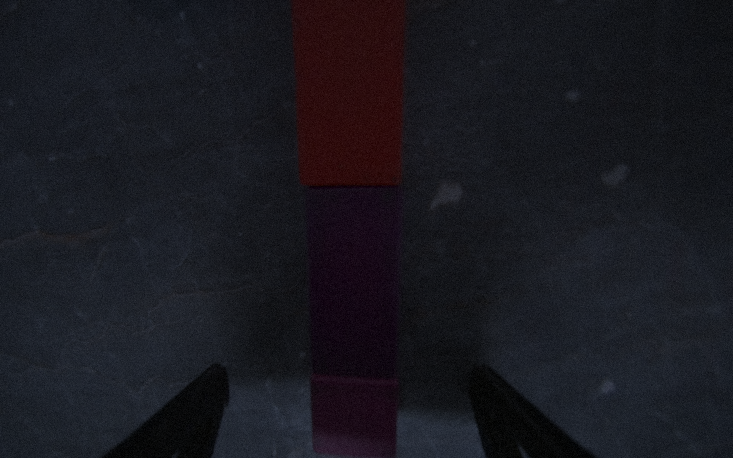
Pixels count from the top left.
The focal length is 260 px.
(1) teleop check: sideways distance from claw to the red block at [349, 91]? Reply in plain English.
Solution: Looks like 0.1 in left.
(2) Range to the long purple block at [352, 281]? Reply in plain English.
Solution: 3.1 in, roughly.
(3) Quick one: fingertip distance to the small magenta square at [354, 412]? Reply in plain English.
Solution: Looks like 0.4 in.
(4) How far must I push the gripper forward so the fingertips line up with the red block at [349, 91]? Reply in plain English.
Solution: 0.5 in forward.
